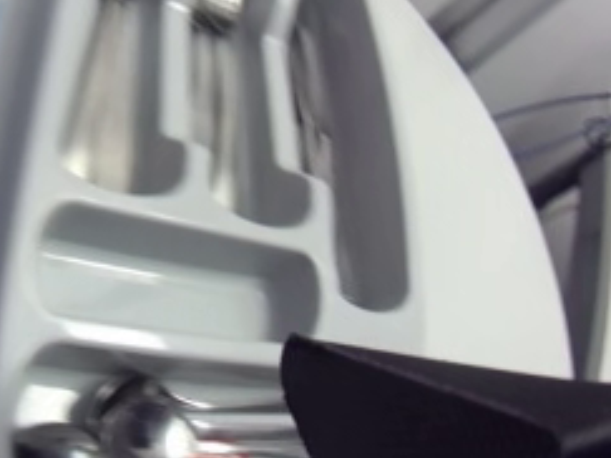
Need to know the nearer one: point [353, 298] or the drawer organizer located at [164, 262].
drawer organizer located at [164, 262]
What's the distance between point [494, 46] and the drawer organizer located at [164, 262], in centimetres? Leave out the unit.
44.7
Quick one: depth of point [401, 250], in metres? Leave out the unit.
0.301
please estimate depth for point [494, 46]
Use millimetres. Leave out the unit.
547
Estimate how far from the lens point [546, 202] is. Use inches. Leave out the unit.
43.9
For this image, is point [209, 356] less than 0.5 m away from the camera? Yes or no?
yes
